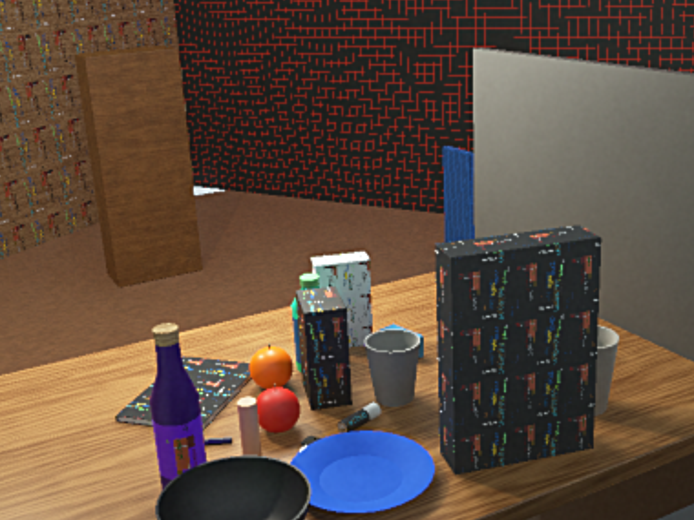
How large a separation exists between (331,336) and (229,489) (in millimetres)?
292

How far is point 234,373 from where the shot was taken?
4.767 ft

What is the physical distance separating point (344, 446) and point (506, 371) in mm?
252

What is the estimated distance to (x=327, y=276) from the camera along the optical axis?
149.6cm

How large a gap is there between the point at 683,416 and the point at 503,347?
13.31 inches

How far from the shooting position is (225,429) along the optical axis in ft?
4.28

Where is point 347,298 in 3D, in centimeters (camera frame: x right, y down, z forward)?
(0.1, 6.5, 151.6)

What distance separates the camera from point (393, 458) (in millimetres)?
1194

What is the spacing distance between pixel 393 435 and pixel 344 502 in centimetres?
15.3

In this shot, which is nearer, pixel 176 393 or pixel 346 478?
pixel 176 393

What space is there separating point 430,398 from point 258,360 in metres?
0.27

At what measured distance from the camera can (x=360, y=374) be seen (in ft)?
4.74

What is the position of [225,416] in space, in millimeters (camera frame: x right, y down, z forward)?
(-181, 234, 1340)

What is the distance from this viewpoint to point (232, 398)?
139.1cm

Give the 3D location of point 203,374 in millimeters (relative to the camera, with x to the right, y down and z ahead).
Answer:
(-232, 186, 1453)

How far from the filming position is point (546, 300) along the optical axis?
43.72 inches

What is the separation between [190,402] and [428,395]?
41.9cm

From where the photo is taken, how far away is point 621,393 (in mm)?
1340

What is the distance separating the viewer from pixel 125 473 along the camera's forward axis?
1.21 metres
